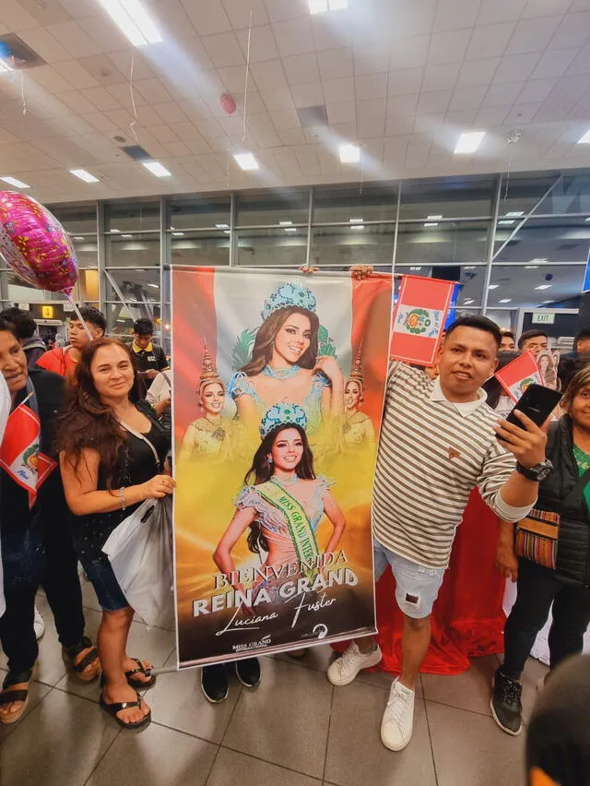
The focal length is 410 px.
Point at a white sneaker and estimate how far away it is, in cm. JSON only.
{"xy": [398, 718], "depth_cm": 134.3}
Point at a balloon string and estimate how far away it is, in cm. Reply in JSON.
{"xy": [246, 81], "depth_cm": 330.9}
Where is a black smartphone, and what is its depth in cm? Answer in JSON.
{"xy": [535, 405], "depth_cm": 98.3}
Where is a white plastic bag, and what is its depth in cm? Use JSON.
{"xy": [144, 558], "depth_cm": 127.8}
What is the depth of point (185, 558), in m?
1.232
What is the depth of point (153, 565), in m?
1.291
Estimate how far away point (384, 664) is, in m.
1.561
